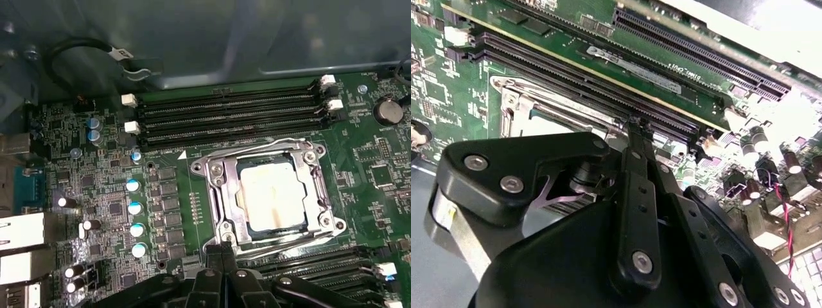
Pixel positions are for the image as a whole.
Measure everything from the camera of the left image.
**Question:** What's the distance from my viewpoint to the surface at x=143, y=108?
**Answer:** 181 mm

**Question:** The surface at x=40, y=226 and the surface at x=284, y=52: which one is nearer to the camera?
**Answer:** The surface at x=40, y=226

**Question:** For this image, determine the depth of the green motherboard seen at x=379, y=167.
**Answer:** 195 mm

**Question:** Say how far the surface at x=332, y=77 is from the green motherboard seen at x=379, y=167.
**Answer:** 78 mm

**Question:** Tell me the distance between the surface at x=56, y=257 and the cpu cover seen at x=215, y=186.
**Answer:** 110 mm

